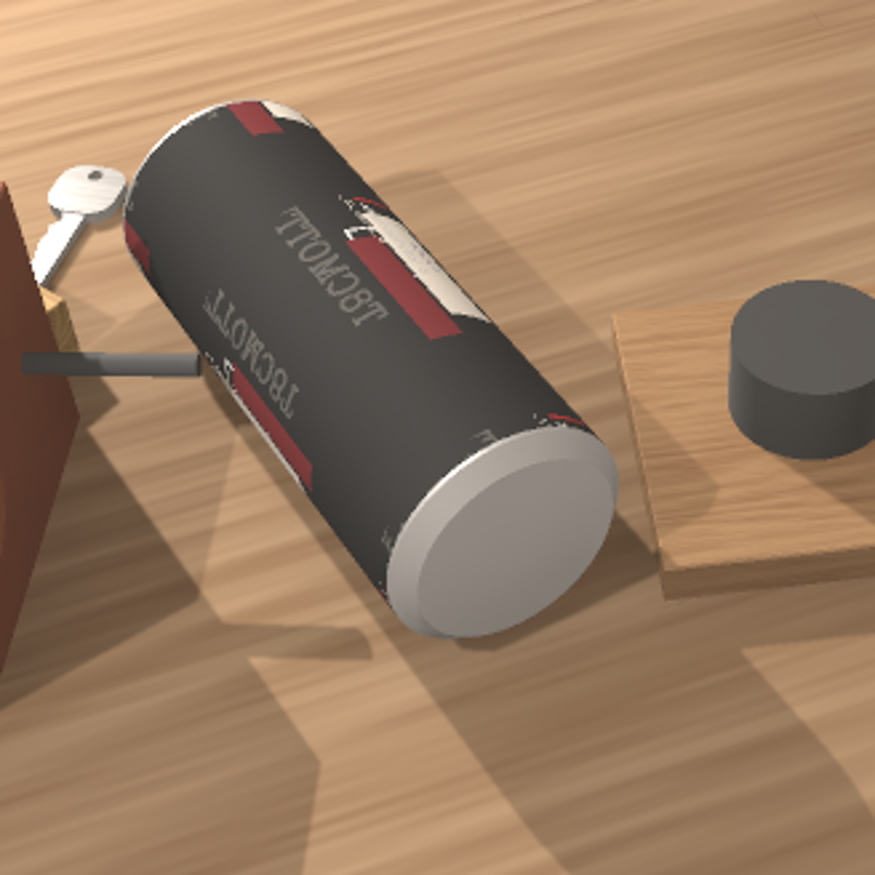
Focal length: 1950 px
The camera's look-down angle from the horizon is 46°.
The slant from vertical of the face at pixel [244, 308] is 41°.
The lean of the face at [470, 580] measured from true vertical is 0°.
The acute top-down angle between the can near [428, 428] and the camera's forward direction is 25°.
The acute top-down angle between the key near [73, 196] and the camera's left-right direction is 72°.
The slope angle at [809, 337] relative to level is 0°.
